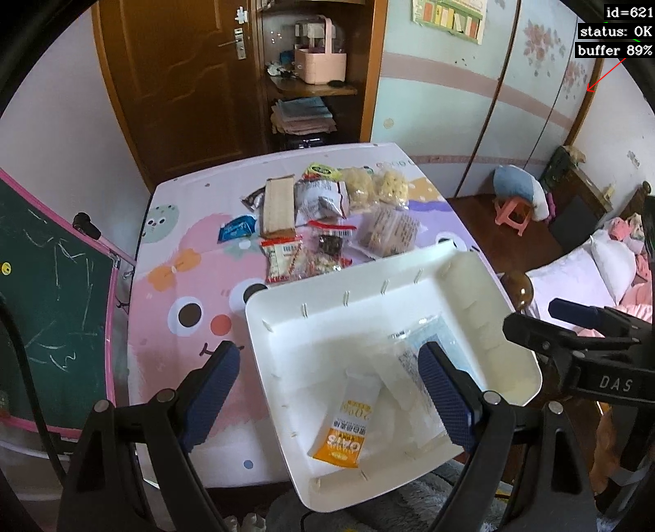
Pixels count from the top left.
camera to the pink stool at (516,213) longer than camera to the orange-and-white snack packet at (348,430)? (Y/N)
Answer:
Y
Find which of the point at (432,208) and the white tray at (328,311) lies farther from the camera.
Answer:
the point at (432,208)
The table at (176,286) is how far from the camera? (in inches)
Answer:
15 inches
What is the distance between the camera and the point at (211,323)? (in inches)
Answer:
14 inches
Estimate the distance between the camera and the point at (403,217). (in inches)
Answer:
16 inches
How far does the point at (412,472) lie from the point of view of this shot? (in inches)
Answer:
7 inches
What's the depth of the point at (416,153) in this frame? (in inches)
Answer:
45 inches
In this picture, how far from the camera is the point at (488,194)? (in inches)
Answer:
64 inches
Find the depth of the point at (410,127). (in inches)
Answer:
39 inches
